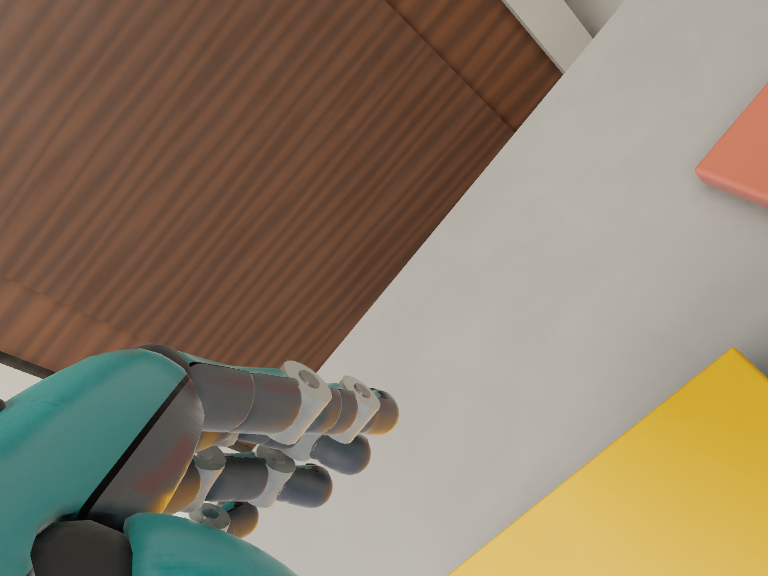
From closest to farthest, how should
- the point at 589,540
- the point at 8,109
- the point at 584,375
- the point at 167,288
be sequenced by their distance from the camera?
the point at 589,540 → the point at 584,375 → the point at 8,109 → the point at 167,288

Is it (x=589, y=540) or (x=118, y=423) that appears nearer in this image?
(x=118, y=423)

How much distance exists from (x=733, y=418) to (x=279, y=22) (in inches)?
34.20

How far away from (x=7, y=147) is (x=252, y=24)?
0.371 metres

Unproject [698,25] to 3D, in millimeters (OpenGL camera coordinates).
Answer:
(175, 146, -361)

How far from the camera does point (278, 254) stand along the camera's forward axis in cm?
109.9

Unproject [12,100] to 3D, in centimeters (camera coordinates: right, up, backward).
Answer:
(-48.5, 24.5, -85.0)

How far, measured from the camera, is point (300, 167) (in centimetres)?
104.0

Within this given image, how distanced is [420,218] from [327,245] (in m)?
0.177

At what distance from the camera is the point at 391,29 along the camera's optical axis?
98.8cm

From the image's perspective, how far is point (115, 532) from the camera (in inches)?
2.23

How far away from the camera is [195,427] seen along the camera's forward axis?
7.5 centimetres

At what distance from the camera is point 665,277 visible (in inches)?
11.95

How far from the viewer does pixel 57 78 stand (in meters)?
0.857

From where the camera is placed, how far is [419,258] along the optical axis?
44.4 cm

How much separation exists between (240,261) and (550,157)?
2.503ft

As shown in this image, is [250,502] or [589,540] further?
[589,540]

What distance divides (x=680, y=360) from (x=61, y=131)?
0.868 meters

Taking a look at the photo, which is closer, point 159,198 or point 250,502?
point 250,502

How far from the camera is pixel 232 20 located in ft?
2.956

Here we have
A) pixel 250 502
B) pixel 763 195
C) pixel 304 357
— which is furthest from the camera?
pixel 304 357

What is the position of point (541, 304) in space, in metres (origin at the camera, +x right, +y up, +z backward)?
(0.084, -0.009, -0.349)

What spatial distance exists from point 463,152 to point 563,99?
0.733 m
